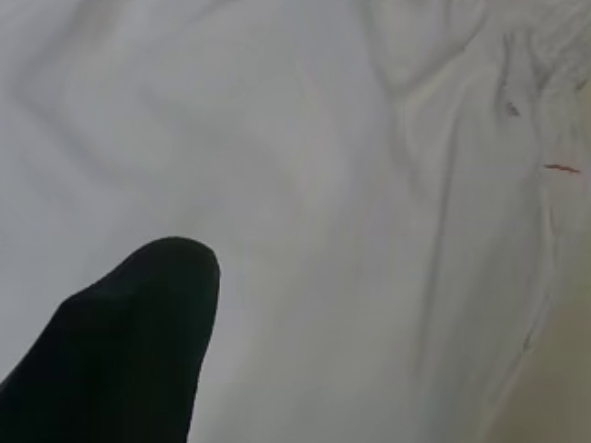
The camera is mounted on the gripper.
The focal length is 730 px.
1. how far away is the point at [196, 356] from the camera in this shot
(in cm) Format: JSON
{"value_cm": 9.7}
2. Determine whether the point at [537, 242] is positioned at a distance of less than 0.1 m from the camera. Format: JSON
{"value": false}
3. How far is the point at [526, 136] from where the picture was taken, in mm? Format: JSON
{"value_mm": 216}
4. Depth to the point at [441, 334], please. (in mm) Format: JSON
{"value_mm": 188}
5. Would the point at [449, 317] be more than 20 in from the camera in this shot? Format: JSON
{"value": false}
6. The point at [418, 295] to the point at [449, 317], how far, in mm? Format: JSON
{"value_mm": 10}
